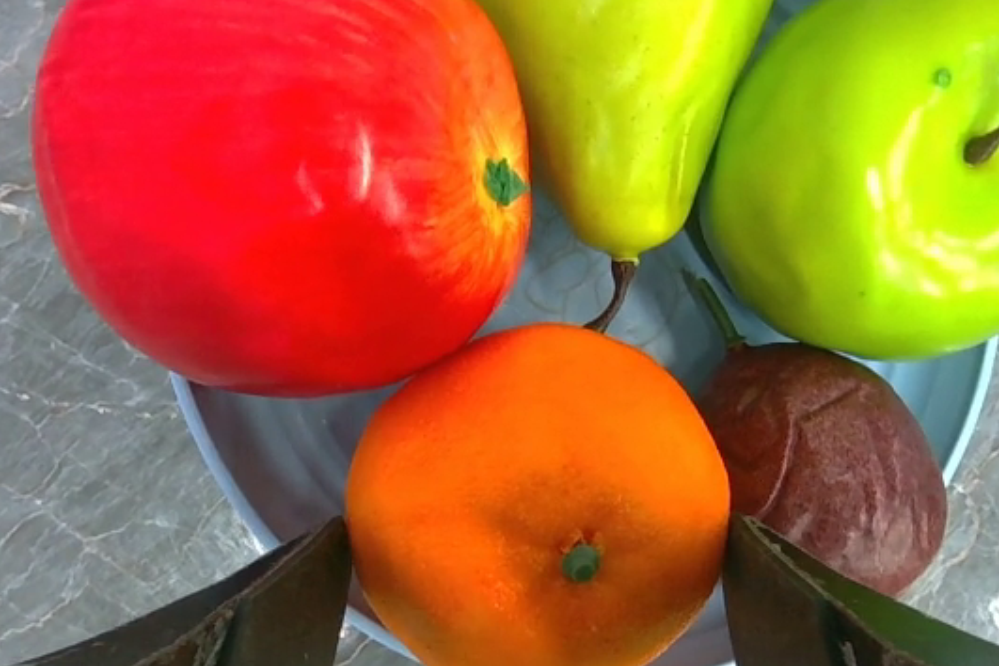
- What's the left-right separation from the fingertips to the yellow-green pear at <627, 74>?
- 17 millimetres right
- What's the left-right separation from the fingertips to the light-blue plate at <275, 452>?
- 59 millimetres left
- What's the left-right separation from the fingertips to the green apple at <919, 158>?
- 68 millimetres right
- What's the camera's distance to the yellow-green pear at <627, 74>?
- approx. 133 millimetres
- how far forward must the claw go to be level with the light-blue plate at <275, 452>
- approx. 25 millimetres
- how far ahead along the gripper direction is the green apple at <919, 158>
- approx. 40 millimetres
